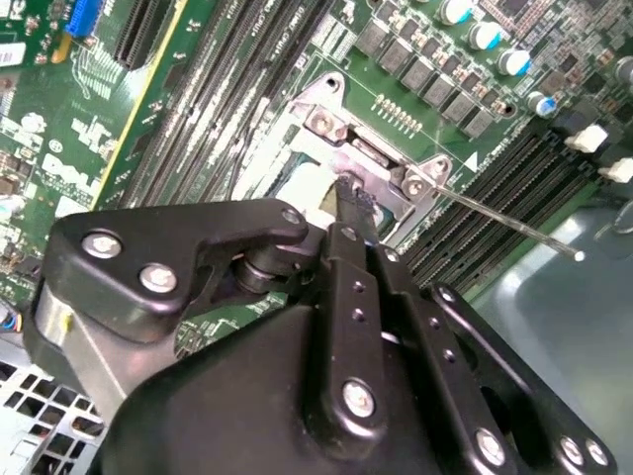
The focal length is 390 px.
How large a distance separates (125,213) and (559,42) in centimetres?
15.4

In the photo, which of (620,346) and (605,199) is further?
(605,199)

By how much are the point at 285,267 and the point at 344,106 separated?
2.99 inches

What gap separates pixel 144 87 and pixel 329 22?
68 mm

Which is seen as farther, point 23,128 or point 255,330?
point 23,128

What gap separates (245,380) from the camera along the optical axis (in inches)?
2.53

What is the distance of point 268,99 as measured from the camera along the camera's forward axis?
0.152 metres

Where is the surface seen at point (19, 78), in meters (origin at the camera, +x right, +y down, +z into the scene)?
(-0.116, -0.062, 0.152)

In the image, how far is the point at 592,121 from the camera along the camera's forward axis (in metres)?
0.142

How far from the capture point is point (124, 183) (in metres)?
0.160

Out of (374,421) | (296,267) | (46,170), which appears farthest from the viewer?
(46,170)

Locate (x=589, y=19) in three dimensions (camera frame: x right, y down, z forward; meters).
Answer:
(0.096, -0.075, 0.135)

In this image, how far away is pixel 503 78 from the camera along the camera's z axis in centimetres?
14.6

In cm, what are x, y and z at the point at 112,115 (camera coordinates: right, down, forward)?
(-8.2, -4.9, 15.8)

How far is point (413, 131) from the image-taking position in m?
0.157

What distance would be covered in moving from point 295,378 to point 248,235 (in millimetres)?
39

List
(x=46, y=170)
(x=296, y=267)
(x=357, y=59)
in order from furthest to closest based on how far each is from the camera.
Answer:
(x=46, y=170)
(x=357, y=59)
(x=296, y=267)

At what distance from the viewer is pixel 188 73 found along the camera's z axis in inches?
5.77

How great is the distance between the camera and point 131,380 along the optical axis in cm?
6.3

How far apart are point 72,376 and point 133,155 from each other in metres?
0.094

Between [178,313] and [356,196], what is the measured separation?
9.9cm

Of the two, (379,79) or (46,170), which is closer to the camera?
(379,79)

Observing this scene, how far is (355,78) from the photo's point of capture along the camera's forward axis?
0.148m
